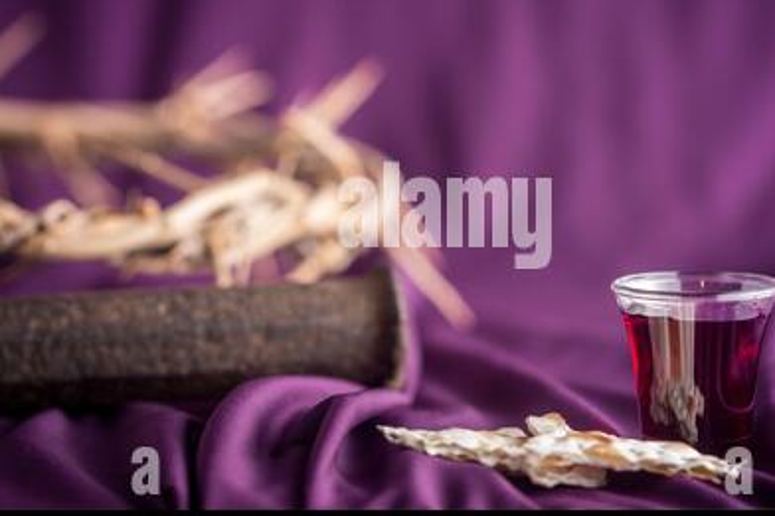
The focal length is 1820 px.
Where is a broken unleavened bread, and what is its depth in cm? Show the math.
Position in the image: (560, 453)
Opposite edges: (386, 437), (734, 469)
Span in the image = sqrt((734 - 386)**2 + (469 - 437)**2) = 349 px
Real span ~ 7.0 cm
Depth = focal length * real span / span in the image = 1820 * 7.0 / 349 = 36.5 cm
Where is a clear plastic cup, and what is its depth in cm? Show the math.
Position in the image: (696, 352)
Opposite edges: (692, 273), (702, 449)
Span in the image = sqrt((702 - 692)**2 + (449 - 273)**2) = 176 px
Real span ~ 3.7 cm
Depth = focal length * real span / span in the image = 1820 * 3.7 / 176 = 38.3 cm
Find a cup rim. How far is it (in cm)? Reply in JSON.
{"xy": [734, 295], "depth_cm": 37.6}
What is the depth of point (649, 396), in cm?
38.8
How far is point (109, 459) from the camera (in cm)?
38.6
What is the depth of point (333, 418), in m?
0.389
